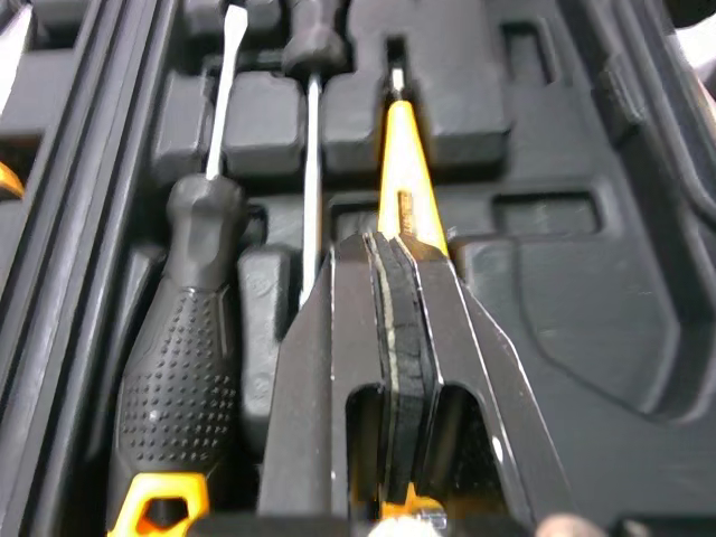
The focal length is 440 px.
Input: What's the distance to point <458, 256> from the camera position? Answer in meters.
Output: 0.103 meters.
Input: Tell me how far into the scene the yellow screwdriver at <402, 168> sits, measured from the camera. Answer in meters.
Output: 0.114 meters.
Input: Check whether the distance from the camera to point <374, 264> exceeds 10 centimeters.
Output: No.
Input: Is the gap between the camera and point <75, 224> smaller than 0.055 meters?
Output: No.
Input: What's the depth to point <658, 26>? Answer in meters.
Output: 0.125 meters.
